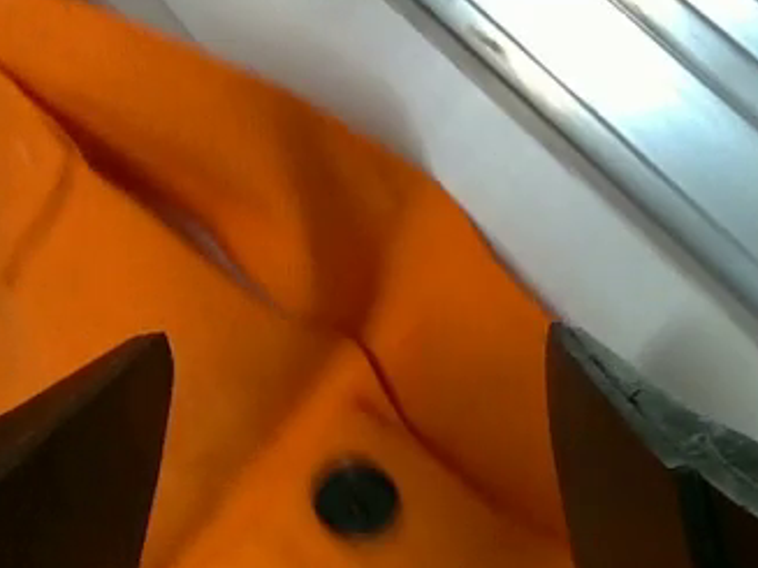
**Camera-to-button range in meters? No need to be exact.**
The depth is 0.20 metres.

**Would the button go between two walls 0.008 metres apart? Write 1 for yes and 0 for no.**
0

